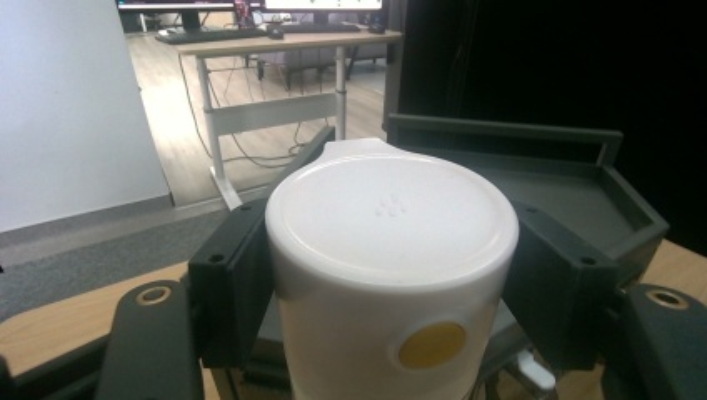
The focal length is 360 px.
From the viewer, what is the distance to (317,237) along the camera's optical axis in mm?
76

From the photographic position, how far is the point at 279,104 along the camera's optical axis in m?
2.159

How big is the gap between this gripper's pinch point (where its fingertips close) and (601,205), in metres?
0.302

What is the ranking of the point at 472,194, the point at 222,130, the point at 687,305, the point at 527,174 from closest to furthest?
the point at 687,305, the point at 472,194, the point at 527,174, the point at 222,130

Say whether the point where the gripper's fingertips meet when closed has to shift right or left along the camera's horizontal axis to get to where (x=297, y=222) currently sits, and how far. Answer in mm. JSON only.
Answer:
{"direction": "left", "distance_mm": 22}

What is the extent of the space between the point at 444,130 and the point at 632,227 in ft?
0.613

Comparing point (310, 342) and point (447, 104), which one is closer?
point (310, 342)

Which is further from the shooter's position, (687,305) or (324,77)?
(324,77)

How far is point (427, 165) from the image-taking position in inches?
4.12

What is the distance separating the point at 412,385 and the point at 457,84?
4.457 feet

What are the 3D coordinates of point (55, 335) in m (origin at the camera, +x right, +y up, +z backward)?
(-0.279, -0.127, -0.337)

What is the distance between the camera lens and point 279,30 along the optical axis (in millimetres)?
1787

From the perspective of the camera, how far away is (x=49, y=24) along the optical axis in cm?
138.7

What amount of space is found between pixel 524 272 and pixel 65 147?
1.961 metres

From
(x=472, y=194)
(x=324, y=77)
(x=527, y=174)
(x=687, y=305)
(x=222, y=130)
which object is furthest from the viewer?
(x=324, y=77)

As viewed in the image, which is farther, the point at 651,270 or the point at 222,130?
the point at 222,130

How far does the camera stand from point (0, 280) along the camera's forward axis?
1.340m

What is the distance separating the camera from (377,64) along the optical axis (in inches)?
189.74

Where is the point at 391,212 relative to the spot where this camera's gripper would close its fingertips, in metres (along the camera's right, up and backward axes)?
(-0.001, 0.005, 0.030)

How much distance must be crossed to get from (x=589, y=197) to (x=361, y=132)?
2.591 meters

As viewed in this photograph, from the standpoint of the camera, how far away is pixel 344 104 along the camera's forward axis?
7.408 ft

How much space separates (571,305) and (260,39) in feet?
6.116

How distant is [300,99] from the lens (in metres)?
2.210

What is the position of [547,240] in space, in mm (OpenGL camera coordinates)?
(42, -9, -78)

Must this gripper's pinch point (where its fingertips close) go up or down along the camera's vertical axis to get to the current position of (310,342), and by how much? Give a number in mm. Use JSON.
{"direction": "down", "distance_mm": 24}

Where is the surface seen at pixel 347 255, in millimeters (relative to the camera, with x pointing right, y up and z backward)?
(-1, -11, -72)

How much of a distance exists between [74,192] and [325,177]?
6.477 ft
